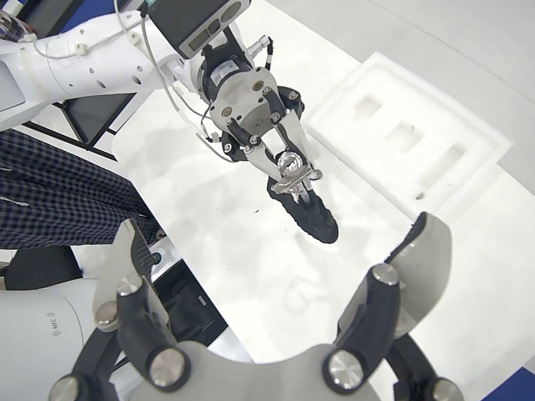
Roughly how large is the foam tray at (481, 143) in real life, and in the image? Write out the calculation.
Real size: about 31.3 cm
Edges: (341, 82), (472, 190)
Size in the image = sqrt((472 - 341)^2 + (190 - 82)^2) = 170 px
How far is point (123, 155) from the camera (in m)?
0.673
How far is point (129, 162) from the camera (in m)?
0.662
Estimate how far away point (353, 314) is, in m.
0.075
